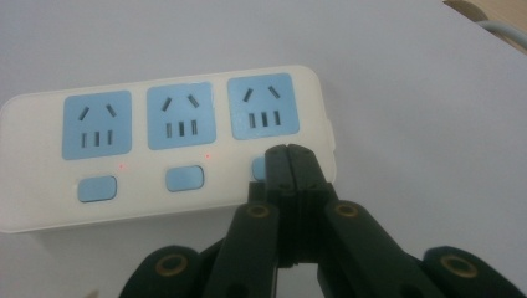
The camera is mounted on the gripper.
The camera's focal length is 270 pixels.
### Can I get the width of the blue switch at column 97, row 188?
around 11 mm

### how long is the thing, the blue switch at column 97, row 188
around 18 mm

